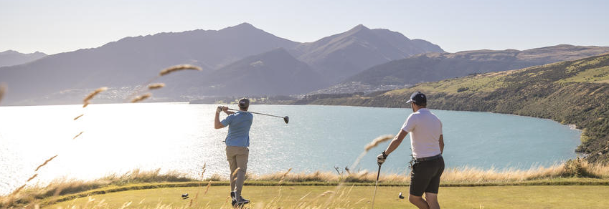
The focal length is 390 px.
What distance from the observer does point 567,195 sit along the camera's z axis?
10.2 m

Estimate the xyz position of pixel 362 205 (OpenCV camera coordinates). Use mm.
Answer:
(1402, 2446, 9313)

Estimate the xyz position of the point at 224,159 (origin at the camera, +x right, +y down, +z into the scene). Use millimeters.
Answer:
(-12453, 8634, 61878)

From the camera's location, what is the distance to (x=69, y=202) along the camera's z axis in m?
10.6

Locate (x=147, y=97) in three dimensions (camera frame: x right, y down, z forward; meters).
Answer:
(-0.82, -0.04, 2.10)

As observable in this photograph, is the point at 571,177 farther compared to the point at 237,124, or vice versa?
the point at 571,177

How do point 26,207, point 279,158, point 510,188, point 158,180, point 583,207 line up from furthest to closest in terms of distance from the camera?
point 279,158 > point 158,180 > point 510,188 > point 583,207 > point 26,207

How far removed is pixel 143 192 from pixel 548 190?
40.2 feet

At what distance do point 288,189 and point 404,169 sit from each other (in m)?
40.7

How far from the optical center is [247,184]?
13.8 m

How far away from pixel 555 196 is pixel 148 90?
11.1 metres

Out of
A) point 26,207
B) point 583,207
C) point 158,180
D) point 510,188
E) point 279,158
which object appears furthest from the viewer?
point 279,158

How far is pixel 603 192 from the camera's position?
1030 centimetres

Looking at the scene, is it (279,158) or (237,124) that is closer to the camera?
(237,124)

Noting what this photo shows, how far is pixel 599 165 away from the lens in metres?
13.8

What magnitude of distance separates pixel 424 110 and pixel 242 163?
4453mm

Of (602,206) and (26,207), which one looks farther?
(602,206)

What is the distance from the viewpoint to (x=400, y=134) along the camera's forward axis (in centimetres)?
577

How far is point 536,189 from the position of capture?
445 inches

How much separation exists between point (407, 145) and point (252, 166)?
34.9 m

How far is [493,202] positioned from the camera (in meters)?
9.55

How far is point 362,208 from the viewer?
8.52m

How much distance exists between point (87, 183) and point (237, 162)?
8.18 meters
